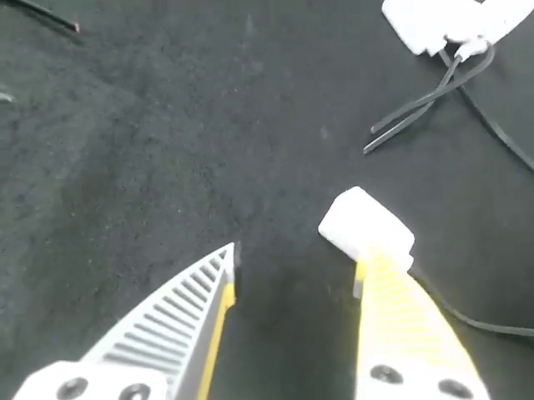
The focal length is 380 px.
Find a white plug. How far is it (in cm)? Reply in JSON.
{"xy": [366, 227], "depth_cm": 20.9}
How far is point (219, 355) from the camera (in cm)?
18.6
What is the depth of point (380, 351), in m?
0.080
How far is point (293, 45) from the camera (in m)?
0.263
